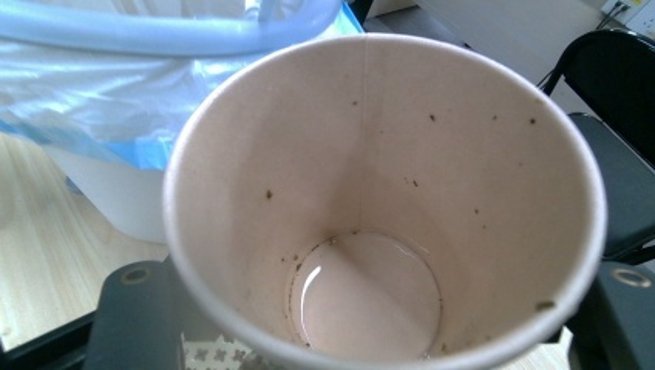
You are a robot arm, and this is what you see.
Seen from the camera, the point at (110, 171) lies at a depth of 22.4 centimetres.
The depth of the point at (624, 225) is 80.9 centimetres.
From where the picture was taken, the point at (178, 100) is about 15.3 centimetres away.
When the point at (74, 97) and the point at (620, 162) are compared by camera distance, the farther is the point at (620, 162).
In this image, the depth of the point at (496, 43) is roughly 143.9 centimetres.
